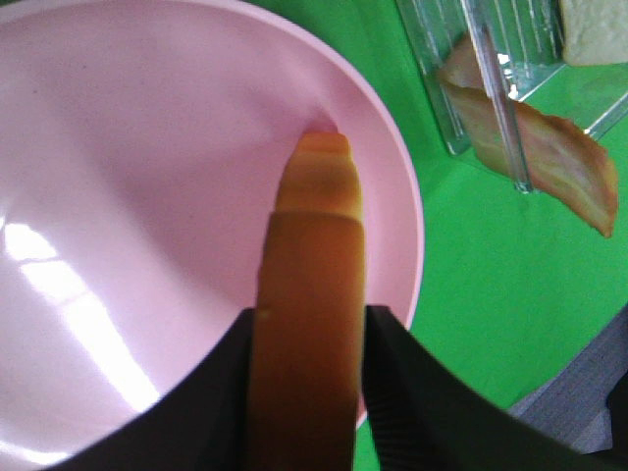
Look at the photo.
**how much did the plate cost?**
can't tell from a photo

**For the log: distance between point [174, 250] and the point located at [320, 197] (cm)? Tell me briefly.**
Roughly 10.5 cm in a straight line.

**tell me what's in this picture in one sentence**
a gripper's orange-brown finger hangs over a shiny pink plate on a green surface, with a clear plastic holder and a bacon-like strip off to the upper right.

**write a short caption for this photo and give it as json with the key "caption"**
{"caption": "a pink plate on a green surface beside a clear holder with a bacon-like strip"}

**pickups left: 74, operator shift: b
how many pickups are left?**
there are 74 pickups left.

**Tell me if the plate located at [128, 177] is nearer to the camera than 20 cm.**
yep

